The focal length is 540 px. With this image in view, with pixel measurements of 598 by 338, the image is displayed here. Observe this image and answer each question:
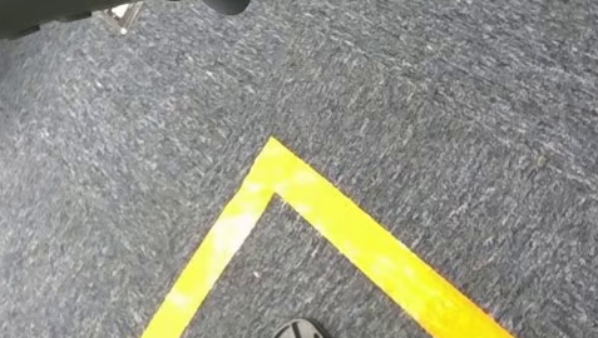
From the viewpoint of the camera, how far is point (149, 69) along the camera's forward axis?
0.937 m

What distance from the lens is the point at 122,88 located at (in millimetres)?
974

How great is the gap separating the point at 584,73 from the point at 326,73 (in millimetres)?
321

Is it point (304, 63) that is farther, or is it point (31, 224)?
point (31, 224)

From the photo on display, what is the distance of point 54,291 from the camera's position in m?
1.009

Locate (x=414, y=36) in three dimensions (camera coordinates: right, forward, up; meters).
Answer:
(0.145, 0.667, 0.166)

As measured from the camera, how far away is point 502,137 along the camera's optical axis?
59.5 centimetres

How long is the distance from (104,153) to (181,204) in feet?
0.722

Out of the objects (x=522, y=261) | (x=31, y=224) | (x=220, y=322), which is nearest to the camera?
(x=522, y=261)

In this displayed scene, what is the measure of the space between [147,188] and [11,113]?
473 millimetres

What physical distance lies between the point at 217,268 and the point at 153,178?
20.4cm

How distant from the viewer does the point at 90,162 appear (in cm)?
99.6

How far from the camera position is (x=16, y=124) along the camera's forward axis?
114.9 cm

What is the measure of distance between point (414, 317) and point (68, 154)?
0.731m

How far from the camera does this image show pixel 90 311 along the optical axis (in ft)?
3.105

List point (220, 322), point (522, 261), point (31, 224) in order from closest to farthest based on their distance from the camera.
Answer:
point (522, 261) < point (220, 322) < point (31, 224)

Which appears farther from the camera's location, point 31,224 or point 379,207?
point 31,224

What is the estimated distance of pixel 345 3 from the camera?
73.1 centimetres

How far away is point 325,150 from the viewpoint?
0.719 meters

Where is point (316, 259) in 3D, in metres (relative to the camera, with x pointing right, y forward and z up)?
(0.023, 0.705, -0.117)

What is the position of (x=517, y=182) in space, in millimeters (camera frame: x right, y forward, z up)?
(238, 581, -14)

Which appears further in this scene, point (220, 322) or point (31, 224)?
point (31, 224)

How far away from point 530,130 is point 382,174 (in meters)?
0.180
